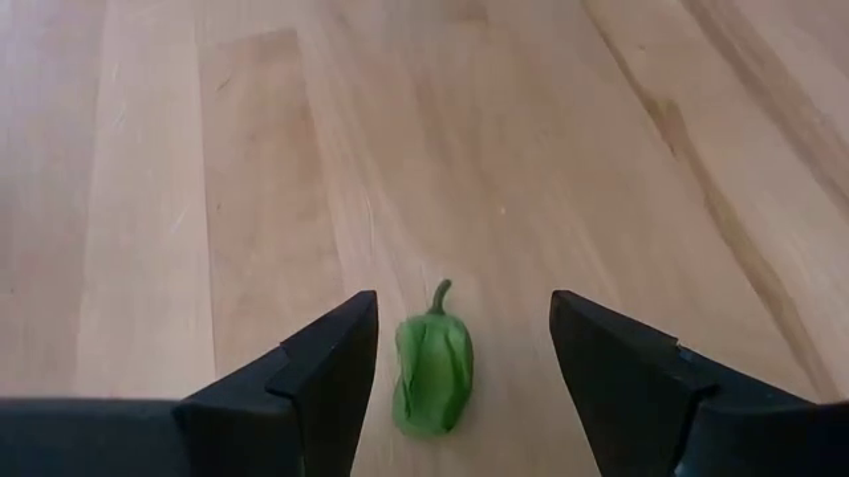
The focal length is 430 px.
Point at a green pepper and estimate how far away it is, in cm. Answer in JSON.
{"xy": [433, 374], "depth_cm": 12.1}
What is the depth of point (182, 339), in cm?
14.7
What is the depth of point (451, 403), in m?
0.121
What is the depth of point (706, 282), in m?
0.150
